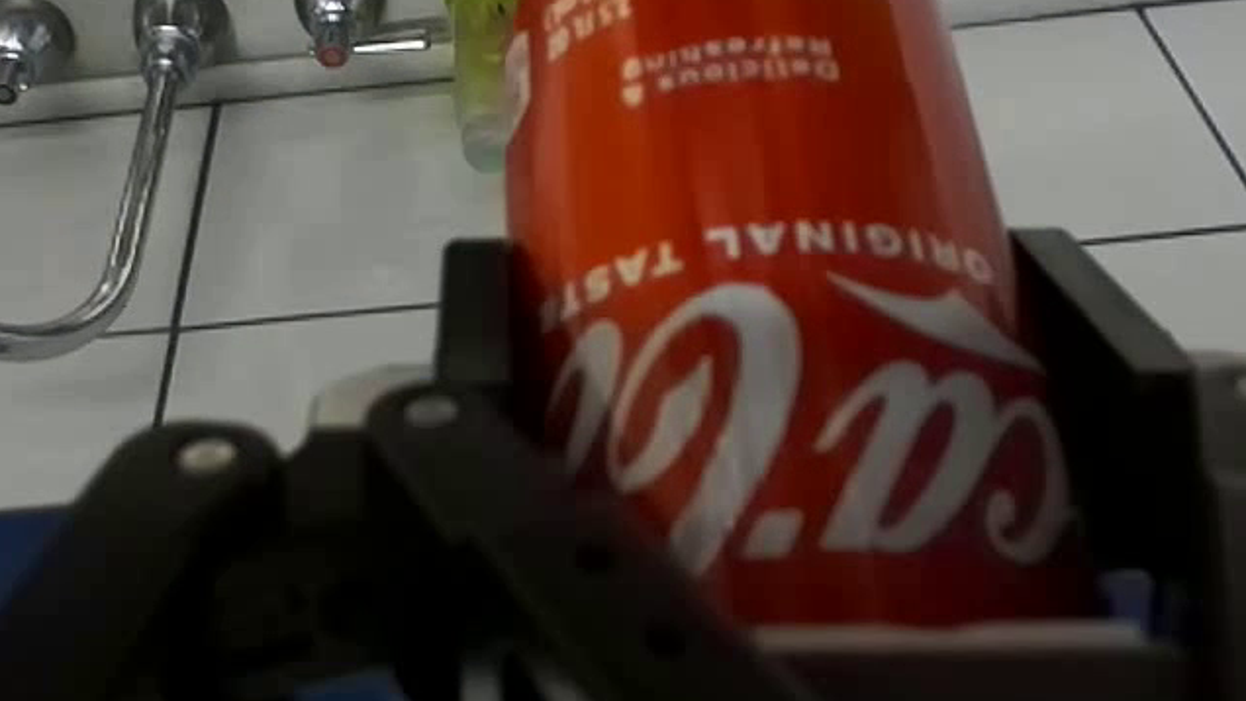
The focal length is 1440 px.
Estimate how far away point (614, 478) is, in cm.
13.3
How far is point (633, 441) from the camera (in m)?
0.13
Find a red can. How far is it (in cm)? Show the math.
Position in the image: (757, 120)
Edge pixels: (540, 342), (1003, 225)
Span in the image = √((1003 - 540)² + (342 - 225)²) = 478 px
True span ≈ 5.1 cm
Depth = focal length × true span / span in the image = 1440 × 5.1 / 478 = 15.4 cm
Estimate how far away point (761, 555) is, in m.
0.12
